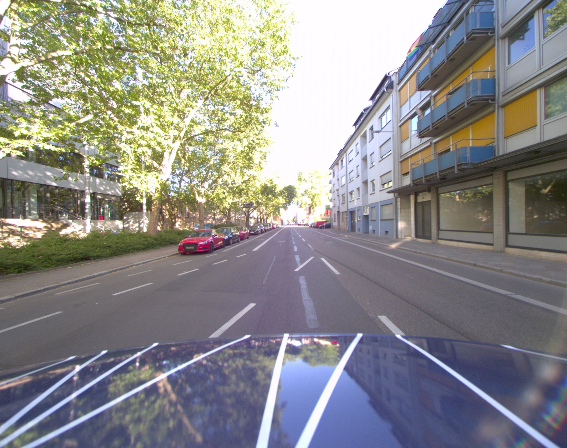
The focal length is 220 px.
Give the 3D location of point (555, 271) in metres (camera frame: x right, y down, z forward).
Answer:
(8.01, 1.39, 6.22)

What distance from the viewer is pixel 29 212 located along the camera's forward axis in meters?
19.4

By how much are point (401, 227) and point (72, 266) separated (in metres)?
19.4

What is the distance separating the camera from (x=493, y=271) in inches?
265

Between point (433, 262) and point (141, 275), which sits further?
point (433, 262)

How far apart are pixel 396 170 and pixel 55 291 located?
20.1 m

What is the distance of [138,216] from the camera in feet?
123

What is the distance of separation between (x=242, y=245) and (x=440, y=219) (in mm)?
13763

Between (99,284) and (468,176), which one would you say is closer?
(99,284)

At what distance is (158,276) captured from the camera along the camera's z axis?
770 cm

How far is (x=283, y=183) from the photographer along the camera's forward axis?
52.4 meters

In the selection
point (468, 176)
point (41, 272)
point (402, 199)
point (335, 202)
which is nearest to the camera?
point (41, 272)

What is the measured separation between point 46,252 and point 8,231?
25.8 feet

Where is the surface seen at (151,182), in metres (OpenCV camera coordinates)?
(-8.00, -2.50, 13.39)

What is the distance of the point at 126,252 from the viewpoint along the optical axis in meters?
11.8

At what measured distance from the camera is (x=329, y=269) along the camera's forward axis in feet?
25.1

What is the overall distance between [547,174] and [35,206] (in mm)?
33272

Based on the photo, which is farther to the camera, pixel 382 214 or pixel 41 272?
pixel 382 214

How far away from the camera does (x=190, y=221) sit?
52.7m

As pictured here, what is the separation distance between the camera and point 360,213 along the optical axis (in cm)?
2717

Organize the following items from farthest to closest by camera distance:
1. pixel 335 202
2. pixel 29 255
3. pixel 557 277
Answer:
pixel 335 202
pixel 29 255
pixel 557 277

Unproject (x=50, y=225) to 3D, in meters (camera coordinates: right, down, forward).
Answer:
(-16.29, 0.13, 15.52)

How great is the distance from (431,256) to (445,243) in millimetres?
3423
